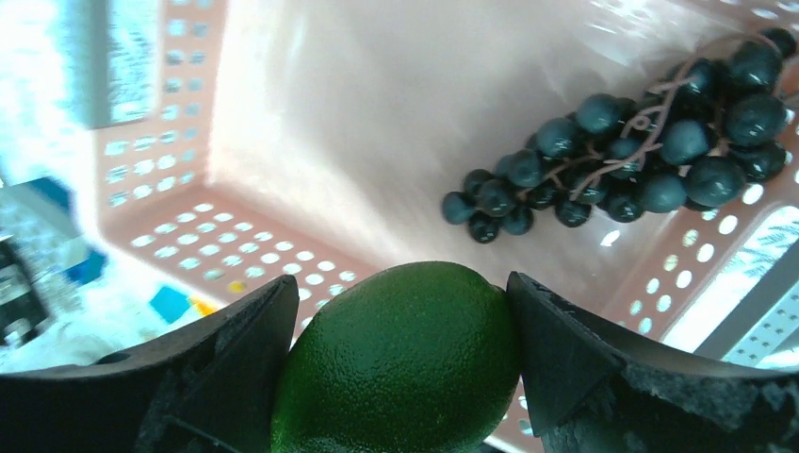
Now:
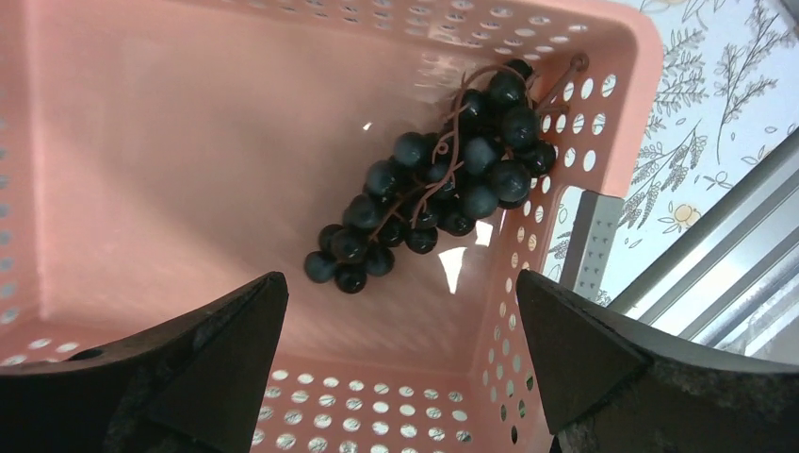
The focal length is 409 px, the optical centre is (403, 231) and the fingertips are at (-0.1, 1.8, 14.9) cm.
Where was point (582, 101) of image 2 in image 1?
out of view
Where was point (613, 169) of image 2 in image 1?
out of view
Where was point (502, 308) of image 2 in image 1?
[635, 306]
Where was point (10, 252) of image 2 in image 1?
[196, 123]
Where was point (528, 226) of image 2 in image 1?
[704, 232]
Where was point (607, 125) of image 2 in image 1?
out of view
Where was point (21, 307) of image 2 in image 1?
[195, 171]
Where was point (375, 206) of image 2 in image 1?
[539, 167]
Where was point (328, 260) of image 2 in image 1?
[468, 204]
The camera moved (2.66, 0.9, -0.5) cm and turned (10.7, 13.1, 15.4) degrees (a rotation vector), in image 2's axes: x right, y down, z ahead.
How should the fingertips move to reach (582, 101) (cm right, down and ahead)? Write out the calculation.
Same point in image 1: out of view, so can't triangulate
Depth: about 17.5 cm
Right of the camera = (x - centre x) * depth / focal length = (582 - 403) * 17.5 / 409 = 7.7 cm
Down from the camera = (y - centre y) * depth / focal length = (101 - 231) * 17.5 / 409 = -5.6 cm
Offset = (right, down, depth) - fingertips = (7.7, -5.6, 17.5) - (-0.1, 1.8, 14.9) = (7.8, -7.4, 2.6) cm
Between the fingers? no
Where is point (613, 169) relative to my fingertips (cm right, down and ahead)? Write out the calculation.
Same point in image 1: out of view, so can't triangulate
Depth: about 15.4 cm
Right of the camera = (x - centre x) * depth / focal length = (613 - 403) * 15.4 / 409 = 7.9 cm
Down from the camera = (y - centre y) * depth / focal length = (169 - 231) * 15.4 / 409 = -2.3 cm
Offset = (right, down, depth) - fingertips = (7.9, -2.3, 15.4) - (-0.1, 1.8, 14.9) = (8.0, -4.1, 0.5) cm
Between the fingers? no
